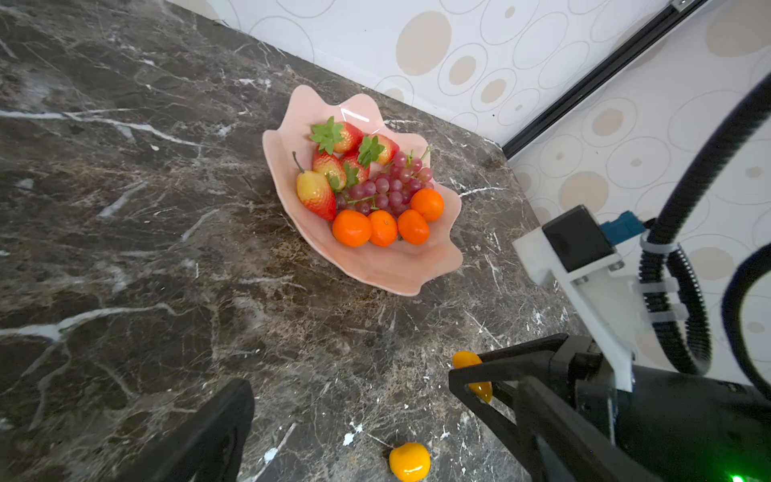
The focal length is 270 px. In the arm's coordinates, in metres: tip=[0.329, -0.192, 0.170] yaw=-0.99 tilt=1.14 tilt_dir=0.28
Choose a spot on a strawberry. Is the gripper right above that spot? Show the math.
Strawberry: pixel (314, 191)
Spot straight below the gripper: (264, 418)
Gap right in the image ≈ -0.005 m, after correcting for the viewing angle (in raw pixels, the point is right of the landing spot)
Gap up in the image ≈ 0.174 m
Image right, in the arm's axes = (cos(yaw), sin(yaw)) = (cos(-0.99), sin(-0.99)) = (0.549, -0.836)
Image up, in the arm's axes = (-sin(yaw), cos(yaw)) = (0.836, 0.549)
Move = gap right * image right + gap up * image up = -0.005 * (0.549, -0.836) + 0.174 * (0.836, 0.549) = (0.143, 0.100) m
Goal = tip + move = (0.329, -0.192) + (0.143, 0.100) = (0.472, -0.092) m
Length of the move = sqrt(0.143^2 + 0.100^2) = 0.174 m
Lined up (within 0.02 m)? 0.174 >= 0.02, so no
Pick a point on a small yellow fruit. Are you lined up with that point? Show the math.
Small yellow fruit: pixel (410, 457)
Spot straight below the gripper: (264, 418)
Gap right in the image ≈ 0.124 m
Gap up in the image ≈ -0.026 m
Image right, in the arm's axes = (cos(yaw), sin(yaw)) = (cos(-0.99), sin(-0.99)) = (0.549, -0.836)
Image up, in the arm's axes = (-sin(yaw), cos(yaw)) = (0.836, 0.549)
Move = gap right * image right + gap up * image up = 0.124 * (0.549, -0.836) + (-0.026) * (0.836, 0.549) = (0.046, -0.118) m
Goal = tip + move = (0.329, -0.192) + (0.046, -0.118) = (0.375, -0.310) m
Length of the move = sqrt(0.046^2 + (-0.118)^2) = 0.127 m
Lined up (within 0.02 m)? 0.127 >= 0.02, so no
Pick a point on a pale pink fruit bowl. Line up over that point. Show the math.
Pale pink fruit bowl: pixel (400, 266)
Spot straight below the gripper: (264, 418)
Gap right in the image ≈ 0.110 m
Gap up in the image ≈ 0.139 m
Image right, in the arm's axes = (cos(yaw), sin(yaw)) = (cos(-0.99), sin(-0.99)) = (0.549, -0.836)
Image up, in the arm's axes = (-sin(yaw), cos(yaw)) = (0.836, 0.549)
Move = gap right * image right + gap up * image up = 0.110 * (0.549, -0.836) + 0.139 * (0.836, 0.549) = (0.177, -0.016) m
Goal = tip + move = (0.329, -0.192) + (0.177, -0.016) = (0.506, -0.208) m
Length of the move = sqrt(0.177^2 + (-0.016)^2) = 0.178 m
Lined up before the move (within 0.02 m)? 0.178 >= 0.02, so no
